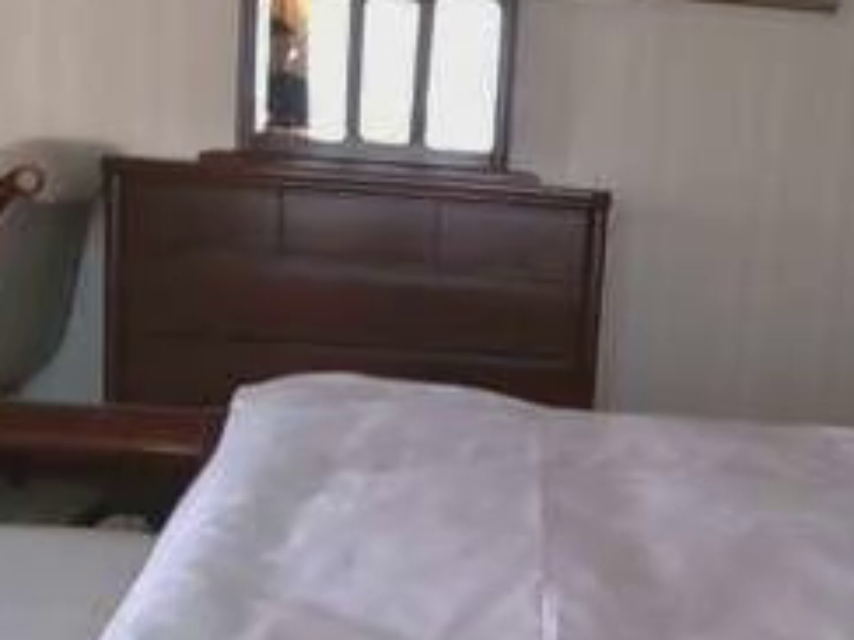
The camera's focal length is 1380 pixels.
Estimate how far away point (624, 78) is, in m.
3.634
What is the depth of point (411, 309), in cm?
322.1
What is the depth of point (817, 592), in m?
1.089
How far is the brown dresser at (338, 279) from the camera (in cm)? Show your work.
Physical size ≈ 112.5 cm
Edge pixels: (110, 279), (600, 279)
Size in pixels = 600 - 110 = 490 px
Depth = focal length × physical size / size in pixels = 1380 × 112.5 / 490 = 316.8 cm
